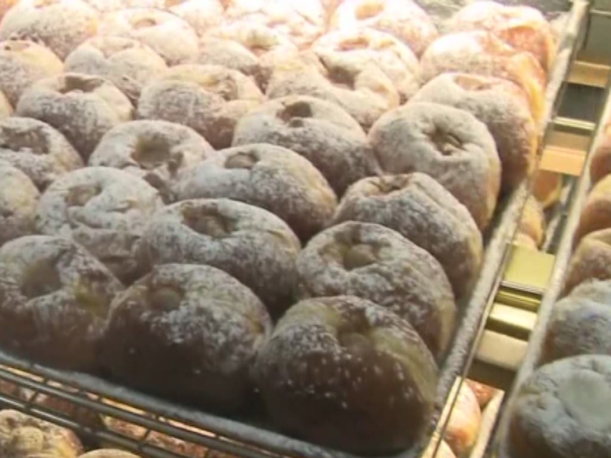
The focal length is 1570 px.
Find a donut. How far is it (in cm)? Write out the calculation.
Pixel: (352, 379)
Endpoints: (266, 344), (434, 409)
Size in pixels = √((434 - 266)² + (409 - 344)²) = 180 px
Actual size ≈ 8.5 cm
Distance = focal length × actual size / size in pixels = 1570 × 8.5 / 180 = 74.1 cm
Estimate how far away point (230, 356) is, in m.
0.767
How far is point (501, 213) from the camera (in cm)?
89.8
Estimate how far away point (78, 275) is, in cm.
81.7
